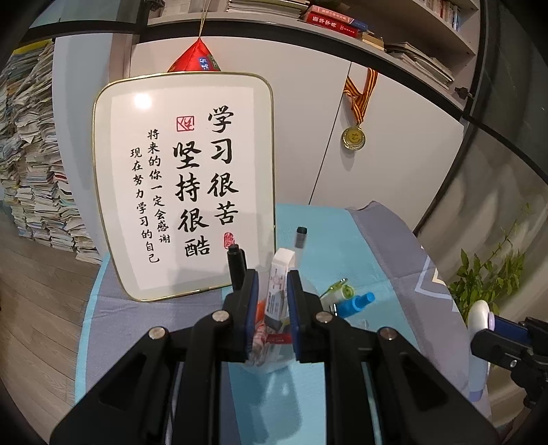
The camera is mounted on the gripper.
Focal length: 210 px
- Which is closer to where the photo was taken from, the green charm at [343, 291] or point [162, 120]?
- The green charm at [343, 291]
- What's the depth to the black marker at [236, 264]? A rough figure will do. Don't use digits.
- Thirteen centimetres
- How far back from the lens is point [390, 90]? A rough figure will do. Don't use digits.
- Forty-one centimetres
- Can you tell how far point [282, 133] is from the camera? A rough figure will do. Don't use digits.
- Forty-eight centimetres
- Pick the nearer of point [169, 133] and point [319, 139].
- Point [169, 133]
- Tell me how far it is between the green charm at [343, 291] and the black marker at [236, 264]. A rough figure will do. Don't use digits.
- Seven centimetres
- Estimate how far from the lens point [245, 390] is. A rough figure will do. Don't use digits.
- Sixteen centimetres
